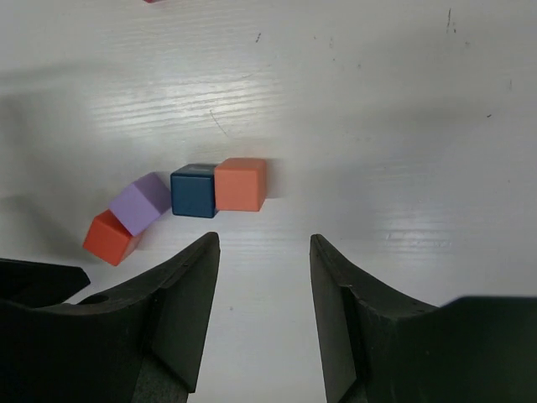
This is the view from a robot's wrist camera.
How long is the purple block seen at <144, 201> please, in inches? 1.6
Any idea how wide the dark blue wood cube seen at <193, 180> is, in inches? 1.2
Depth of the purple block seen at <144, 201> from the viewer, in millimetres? 224
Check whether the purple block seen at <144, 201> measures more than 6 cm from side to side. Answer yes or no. no
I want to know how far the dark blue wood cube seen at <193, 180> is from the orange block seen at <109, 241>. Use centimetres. 8.2
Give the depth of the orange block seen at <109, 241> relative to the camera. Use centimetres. 23.7
